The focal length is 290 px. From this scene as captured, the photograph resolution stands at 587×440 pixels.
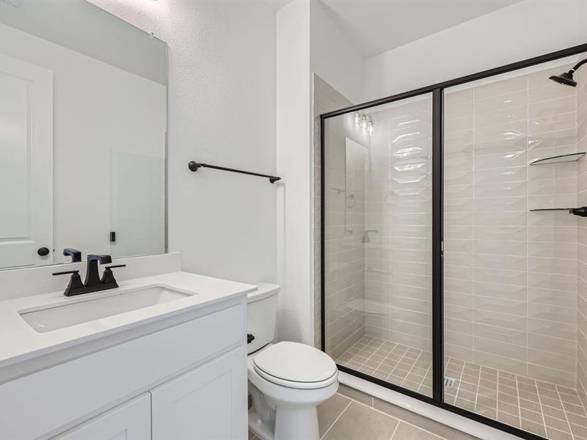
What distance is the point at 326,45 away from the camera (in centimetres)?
208

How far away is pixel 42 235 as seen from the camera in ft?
3.51

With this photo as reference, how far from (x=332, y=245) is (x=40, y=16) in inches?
71.0

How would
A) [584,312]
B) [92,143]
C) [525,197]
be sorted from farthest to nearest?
[525,197] > [584,312] > [92,143]

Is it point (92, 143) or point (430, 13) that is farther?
point (430, 13)

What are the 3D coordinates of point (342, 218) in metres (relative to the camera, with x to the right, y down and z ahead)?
(0.36, -0.01, 2.09)

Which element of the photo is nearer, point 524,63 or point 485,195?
point 524,63

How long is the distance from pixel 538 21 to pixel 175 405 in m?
2.98

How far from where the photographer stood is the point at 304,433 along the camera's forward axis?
1.30 m

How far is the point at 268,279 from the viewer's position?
201 cm

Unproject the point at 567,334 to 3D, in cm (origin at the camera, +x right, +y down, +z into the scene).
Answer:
(167, 70, 167)

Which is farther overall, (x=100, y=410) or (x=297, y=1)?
(x=297, y=1)

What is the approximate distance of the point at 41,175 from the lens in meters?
1.06

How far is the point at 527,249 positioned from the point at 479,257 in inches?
10.8

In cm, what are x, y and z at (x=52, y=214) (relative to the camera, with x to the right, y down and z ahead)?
(-88, -2, 109)

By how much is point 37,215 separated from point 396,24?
8.33ft

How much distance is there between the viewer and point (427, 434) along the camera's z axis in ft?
4.77

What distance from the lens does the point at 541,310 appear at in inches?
69.1

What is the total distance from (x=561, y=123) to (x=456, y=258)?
1023 millimetres

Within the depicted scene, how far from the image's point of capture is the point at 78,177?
3.77ft

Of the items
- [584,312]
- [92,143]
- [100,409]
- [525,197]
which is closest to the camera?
[100,409]

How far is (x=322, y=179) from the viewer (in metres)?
2.03

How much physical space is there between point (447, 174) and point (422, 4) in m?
1.21
